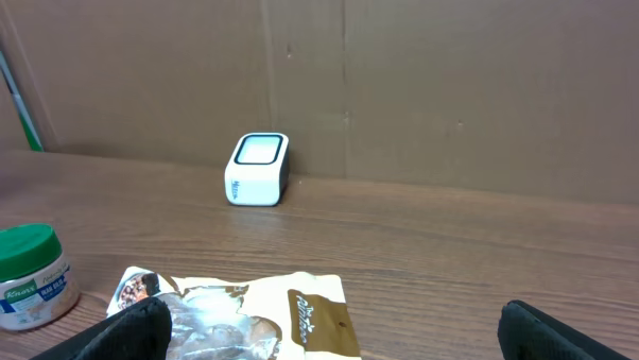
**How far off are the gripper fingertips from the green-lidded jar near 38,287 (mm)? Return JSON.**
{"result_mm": 365}

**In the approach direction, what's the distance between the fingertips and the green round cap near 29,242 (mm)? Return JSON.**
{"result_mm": 197}

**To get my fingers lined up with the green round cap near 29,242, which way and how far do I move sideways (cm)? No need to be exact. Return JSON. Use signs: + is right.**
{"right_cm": -29}

